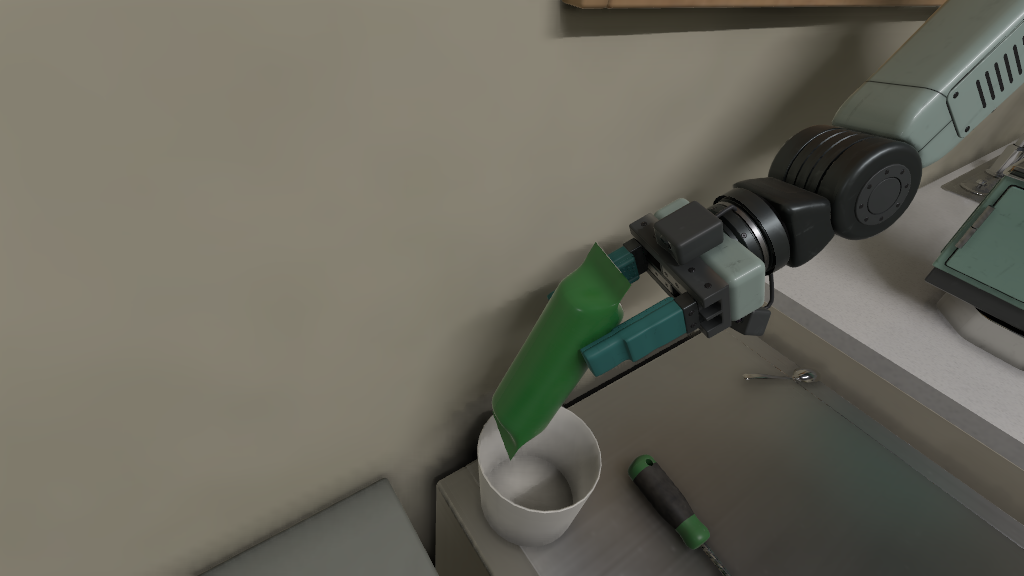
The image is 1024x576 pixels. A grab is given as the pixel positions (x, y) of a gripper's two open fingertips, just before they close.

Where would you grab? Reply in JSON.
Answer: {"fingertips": [[499, 548], [540, 498]]}

